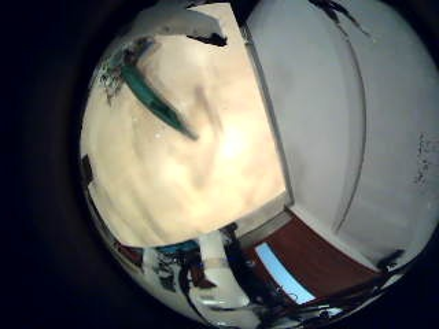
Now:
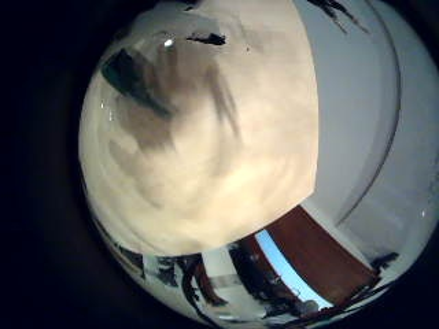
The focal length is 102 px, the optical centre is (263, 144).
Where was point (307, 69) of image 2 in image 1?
[258, 111]
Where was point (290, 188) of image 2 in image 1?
[260, 181]
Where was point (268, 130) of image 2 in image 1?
[238, 145]
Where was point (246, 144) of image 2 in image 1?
[228, 152]
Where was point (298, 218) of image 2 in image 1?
[297, 230]
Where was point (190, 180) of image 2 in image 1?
[201, 168]
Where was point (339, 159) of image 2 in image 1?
[324, 168]
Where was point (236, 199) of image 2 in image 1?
[224, 183]
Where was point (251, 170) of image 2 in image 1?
[231, 165]
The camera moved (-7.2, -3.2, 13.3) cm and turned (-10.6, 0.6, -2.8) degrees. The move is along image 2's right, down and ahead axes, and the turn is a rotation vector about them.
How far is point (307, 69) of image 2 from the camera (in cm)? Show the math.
In image 1: (258, 111)
Lens distortion: too large to triangulate
Depth by eye ≈ 11.6 cm
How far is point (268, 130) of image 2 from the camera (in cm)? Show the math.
In image 1: (238, 145)
Lens distortion: small
Without the rotation = (238, 145) rotated by (10.6, -0.6, 2.8) degrees = (237, 125)
Shift in x = 237 − 268 = -31 px
Pixels from centre = 237 − 263 = -26 px
Depth = (focal length × move right − pixels from centre × move ahead) ÷ shift = (102 × (-7.2) − (-26) × 13.3) ÷ (-31) = (-734.4 − (-345.8)) ÷ (-31) = -388.6 ÷ (-31) = 12.5 cm
